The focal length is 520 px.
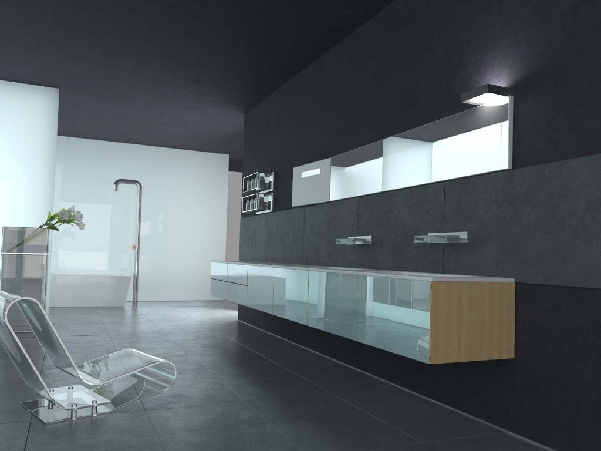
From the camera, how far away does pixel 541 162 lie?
3.51 meters

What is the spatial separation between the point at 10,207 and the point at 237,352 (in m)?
4.49

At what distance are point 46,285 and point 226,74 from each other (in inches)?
159

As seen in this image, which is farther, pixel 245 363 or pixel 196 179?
pixel 196 179

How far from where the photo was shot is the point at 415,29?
4.88m

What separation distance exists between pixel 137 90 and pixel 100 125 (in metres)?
2.92

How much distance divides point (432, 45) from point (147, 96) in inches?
219

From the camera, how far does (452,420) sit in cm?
391

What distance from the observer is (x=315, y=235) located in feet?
21.7

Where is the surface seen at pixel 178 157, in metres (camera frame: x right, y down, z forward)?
(-3.03, -1.97, 12.94)

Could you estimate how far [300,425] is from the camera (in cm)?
368

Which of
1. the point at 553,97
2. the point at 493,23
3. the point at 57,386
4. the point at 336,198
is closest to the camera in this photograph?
the point at 553,97

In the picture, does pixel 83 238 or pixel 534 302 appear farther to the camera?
pixel 83 238

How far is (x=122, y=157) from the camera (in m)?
12.4

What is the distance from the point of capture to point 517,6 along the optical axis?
3.76 m

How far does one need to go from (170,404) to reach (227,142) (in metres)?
8.77

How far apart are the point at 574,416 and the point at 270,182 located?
569 centimetres

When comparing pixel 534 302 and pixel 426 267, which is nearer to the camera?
pixel 534 302

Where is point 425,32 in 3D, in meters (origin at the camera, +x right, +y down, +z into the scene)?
(1.14, -1.87, 4.75)

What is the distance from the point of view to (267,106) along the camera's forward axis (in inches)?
336

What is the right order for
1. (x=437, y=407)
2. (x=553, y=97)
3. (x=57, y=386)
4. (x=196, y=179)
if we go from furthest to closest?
(x=196, y=179), (x=57, y=386), (x=437, y=407), (x=553, y=97)

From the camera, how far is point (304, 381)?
4.96 m

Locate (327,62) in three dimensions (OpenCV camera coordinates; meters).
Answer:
(0.34, -2.19, 6.55)
